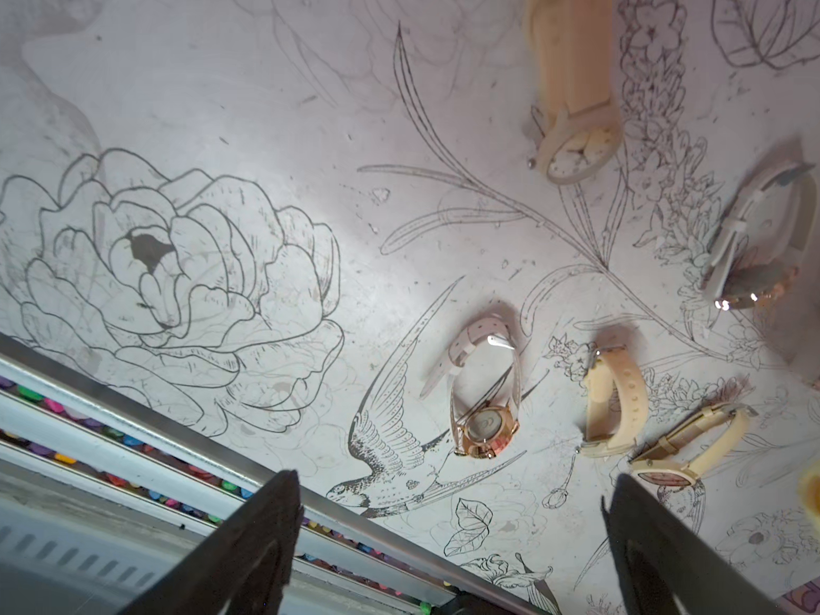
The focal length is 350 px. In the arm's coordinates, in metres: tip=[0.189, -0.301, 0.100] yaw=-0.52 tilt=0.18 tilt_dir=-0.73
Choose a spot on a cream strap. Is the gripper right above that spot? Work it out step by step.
Cream strap: at (615, 372)
Spot straight below the gripper: (423, 308)
Gap right in the image ~ 0.093 m
Gap up in the image ~ -0.029 m
Image right, in the arm's axes = (cos(yaw), sin(yaw)) = (cos(-0.52), sin(-0.52)) = (0.868, -0.497)
Image up, in the arm's axes = (-sin(yaw), cos(yaw)) = (0.497, 0.868)
Move = gap right * image right + gap up * image up = 0.093 * (0.868, -0.497) + (-0.029) * (0.497, 0.868) = (0.066, -0.071) m
New position = tip + move = (0.189, -0.301) + (0.066, -0.071) = (0.255, -0.372) m
Distance to move = sqrt(0.066**2 + (-0.071)**2) = 0.097 m
Lined up (within 0.02 m)? 0.097 >= 0.02, so no
